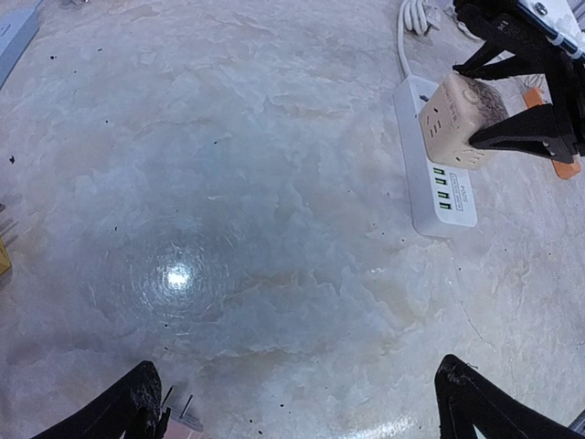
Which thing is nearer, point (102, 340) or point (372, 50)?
point (102, 340)

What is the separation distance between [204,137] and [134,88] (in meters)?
0.080

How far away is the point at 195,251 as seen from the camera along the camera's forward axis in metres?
0.202

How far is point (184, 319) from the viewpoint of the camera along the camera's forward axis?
18.6 centimetres

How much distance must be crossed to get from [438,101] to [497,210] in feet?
0.494

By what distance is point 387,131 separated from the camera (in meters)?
0.287

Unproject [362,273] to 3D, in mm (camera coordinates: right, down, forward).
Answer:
(50, 39, 230)

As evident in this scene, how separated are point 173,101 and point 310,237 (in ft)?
0.500

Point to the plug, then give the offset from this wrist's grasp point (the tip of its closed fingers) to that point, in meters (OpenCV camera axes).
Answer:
(460, 110), offset (0.119, -0.130, 0.108)

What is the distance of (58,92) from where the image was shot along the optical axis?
0.209 metres

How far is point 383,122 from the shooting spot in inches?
11.44

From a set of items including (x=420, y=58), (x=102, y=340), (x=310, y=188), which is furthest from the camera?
(x=420, y=58)

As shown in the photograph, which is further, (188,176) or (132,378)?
(188,176)

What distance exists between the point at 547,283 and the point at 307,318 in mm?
300

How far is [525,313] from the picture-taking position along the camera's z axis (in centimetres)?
26.6

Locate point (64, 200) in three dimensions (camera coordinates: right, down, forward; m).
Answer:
(-0.159, -0.013, 0.186)

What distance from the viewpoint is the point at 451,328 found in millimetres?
235

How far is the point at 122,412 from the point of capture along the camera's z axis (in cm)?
6.9

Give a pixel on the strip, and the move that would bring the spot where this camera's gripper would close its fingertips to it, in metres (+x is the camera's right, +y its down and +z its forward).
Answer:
[438,188], offset (0.115, -0.076, 0.147)
